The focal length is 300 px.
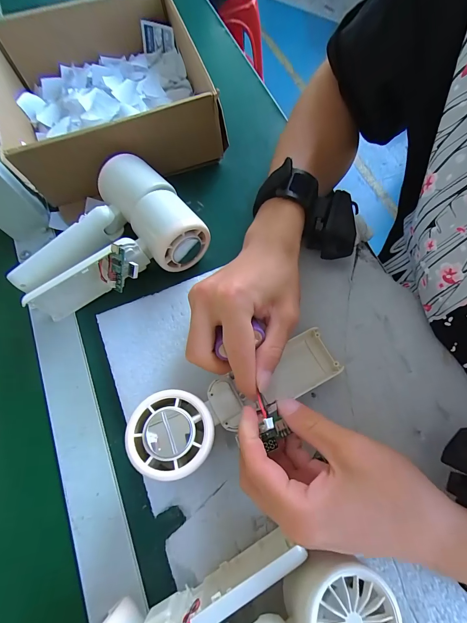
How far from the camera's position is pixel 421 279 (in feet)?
0.819

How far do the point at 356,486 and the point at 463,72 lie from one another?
0.830ft

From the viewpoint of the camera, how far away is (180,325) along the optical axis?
0.276 meters

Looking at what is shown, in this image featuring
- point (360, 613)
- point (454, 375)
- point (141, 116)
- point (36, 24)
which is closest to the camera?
point (360, 613)

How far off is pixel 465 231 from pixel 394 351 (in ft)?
0.351

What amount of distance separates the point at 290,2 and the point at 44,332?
2.703 m

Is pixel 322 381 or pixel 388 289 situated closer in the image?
pixel 322 381

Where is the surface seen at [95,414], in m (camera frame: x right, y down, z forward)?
(-0.119, 0.091, 0.264)

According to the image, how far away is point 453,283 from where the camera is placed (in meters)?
0.226

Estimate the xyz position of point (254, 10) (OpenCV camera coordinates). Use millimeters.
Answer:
(82, -1086, 1140)

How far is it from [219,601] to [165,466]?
81mm

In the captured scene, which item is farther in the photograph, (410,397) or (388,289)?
(388,289)

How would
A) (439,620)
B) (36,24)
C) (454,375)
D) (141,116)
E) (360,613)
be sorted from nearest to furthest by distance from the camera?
(360,613), (439,620), (454,375), (141,116), (36,24)

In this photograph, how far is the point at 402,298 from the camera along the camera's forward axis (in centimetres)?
27.0

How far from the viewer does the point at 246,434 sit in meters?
0.188

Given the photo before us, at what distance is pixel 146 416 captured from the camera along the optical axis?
0.645ft

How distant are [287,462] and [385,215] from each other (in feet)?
4.417

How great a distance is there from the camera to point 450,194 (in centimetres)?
21.1

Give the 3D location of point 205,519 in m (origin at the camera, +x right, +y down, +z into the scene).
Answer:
(-0.020, 0.155, 0.216)

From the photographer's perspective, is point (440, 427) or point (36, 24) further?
point (36, 24)

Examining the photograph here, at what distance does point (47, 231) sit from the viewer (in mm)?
339

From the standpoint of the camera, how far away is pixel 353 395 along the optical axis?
0.807ft

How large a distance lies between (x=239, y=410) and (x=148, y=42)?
1.525 feet
